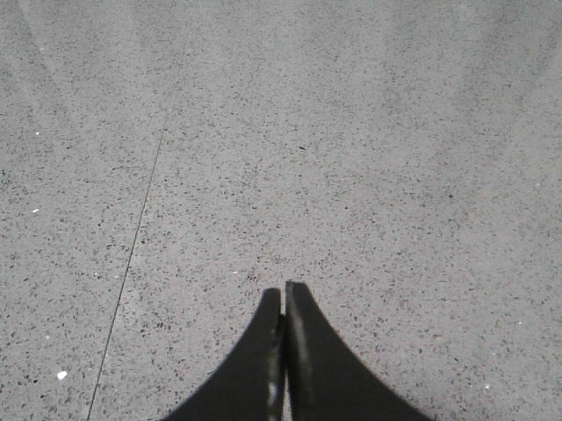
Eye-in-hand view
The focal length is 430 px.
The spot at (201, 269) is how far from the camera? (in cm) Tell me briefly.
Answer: The depth of the spot at (201, 269) is 29.5 centimetres.
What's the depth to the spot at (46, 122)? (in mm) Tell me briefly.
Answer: Seen from the camera, the spot at (46, 122) lies at a depth of 396 millimetres.
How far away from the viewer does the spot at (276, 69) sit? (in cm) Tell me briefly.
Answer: The spot at (276, 69) is at a depth of 45.7 centimetres.
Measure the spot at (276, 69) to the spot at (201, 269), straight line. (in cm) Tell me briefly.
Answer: Taking depth into account, the spot at (276, 69) and the spot at (201, 269) are 25.1 centimetres apart.
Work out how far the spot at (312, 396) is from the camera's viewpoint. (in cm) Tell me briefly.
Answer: Seen from the camera, the spot at (312, 396) lies at a depth of 6.7 centimetres.
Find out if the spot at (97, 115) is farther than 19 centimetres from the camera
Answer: yes
